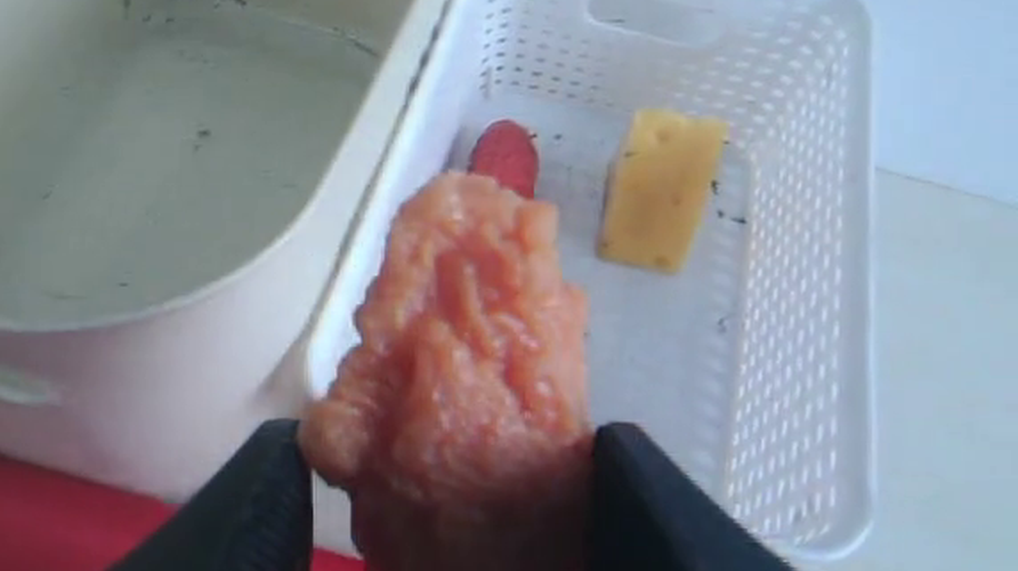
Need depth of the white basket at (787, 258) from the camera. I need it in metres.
0.310 metres
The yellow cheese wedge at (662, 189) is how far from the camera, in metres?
0.323 metres
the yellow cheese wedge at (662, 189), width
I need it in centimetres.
3.7 centimetres
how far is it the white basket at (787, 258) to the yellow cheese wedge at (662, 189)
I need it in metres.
0.049 metres
